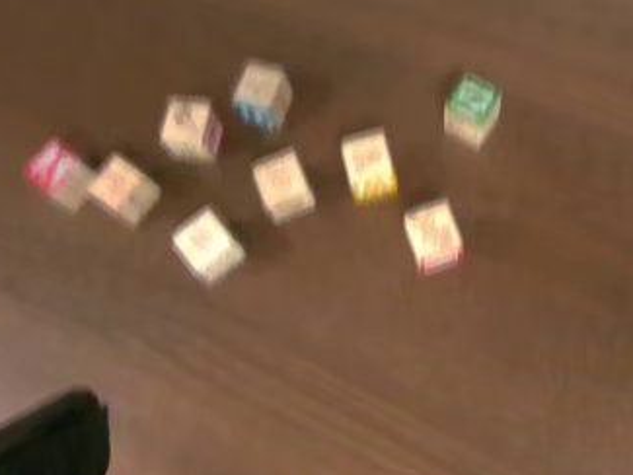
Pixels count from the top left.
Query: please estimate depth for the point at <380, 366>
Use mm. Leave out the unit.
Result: 403
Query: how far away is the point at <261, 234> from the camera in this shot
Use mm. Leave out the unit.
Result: 448
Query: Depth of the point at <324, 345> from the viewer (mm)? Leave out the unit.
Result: 415
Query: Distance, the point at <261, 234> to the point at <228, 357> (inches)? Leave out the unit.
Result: 3.3
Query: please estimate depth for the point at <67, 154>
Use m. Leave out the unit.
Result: 0.463
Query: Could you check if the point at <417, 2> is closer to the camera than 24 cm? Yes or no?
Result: No
